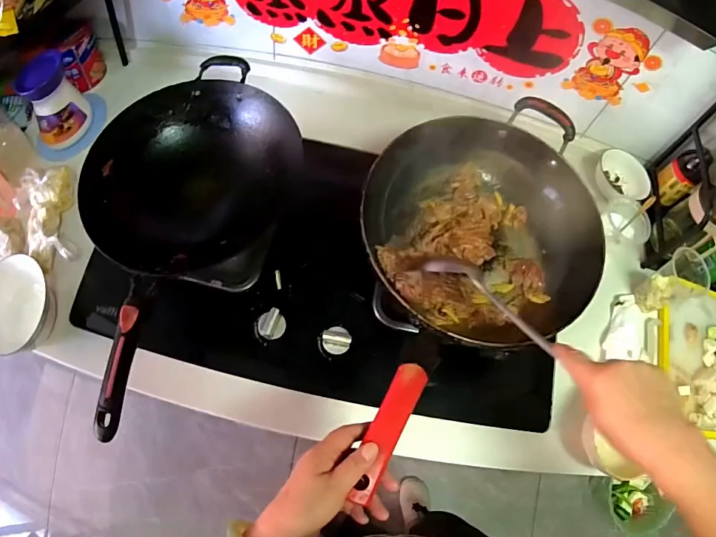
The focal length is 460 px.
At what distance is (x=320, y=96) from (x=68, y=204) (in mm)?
488

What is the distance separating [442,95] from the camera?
763 millimetres

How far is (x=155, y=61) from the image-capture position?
807 millimetres

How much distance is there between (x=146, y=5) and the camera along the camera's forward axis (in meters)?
0.672

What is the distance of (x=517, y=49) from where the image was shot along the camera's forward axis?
2.094 feet

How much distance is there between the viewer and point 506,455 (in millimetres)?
580

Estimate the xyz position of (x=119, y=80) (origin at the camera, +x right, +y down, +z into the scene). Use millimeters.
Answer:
(-531, -402, 827)

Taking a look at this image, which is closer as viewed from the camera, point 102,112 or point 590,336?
point 590,336

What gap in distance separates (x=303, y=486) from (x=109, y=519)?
4.374ft

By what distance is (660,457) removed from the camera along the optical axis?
10.88 inches

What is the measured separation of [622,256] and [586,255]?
0.772 ft

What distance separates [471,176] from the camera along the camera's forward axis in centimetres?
65.4

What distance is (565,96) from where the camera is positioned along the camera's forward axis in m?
0.696

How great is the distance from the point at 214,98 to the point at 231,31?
7.73 inches

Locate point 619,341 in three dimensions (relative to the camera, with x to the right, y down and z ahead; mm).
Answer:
(420, 118, 642)

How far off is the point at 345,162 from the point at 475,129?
46.5 cm

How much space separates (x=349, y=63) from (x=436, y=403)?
60.9 cm

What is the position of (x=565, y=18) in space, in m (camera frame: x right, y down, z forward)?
(0.296, -0.382, 0.556)

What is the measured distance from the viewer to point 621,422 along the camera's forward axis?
1.006 ft
